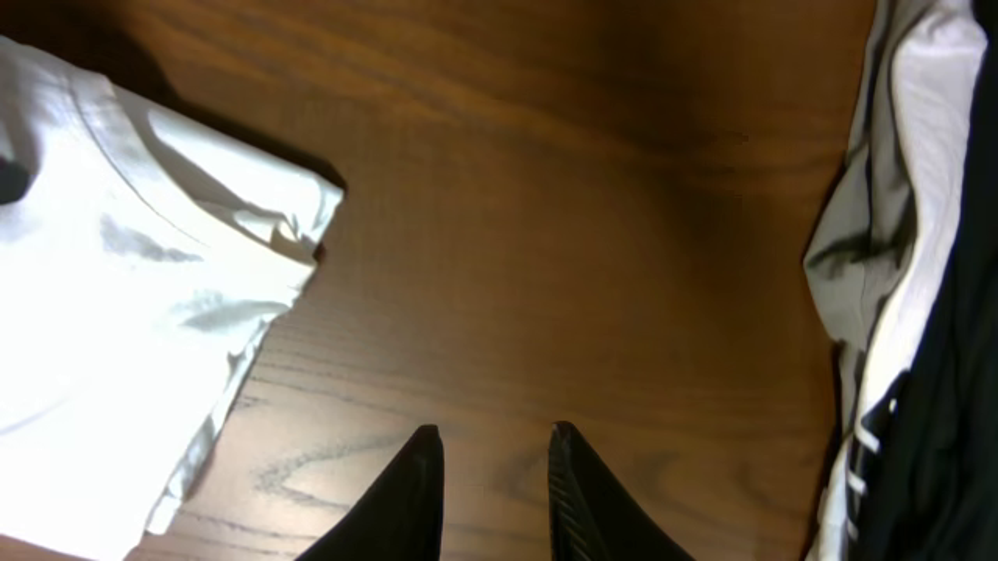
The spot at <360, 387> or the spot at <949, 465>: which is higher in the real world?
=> the spot at <949, 465>
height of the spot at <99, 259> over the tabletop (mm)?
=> 35 millimeters
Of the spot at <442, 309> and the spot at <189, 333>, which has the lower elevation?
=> the spot at <442, 309>
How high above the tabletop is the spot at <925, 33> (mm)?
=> 34 millimeters
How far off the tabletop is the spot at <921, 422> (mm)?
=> 39 millimeters
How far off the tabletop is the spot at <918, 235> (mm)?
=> 51 millimeters
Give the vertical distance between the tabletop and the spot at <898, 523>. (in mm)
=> 42 millimeters
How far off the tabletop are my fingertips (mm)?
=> 213 millimeters
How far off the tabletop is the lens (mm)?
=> 302 millimeters
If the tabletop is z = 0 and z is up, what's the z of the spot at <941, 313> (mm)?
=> 37 millimeters
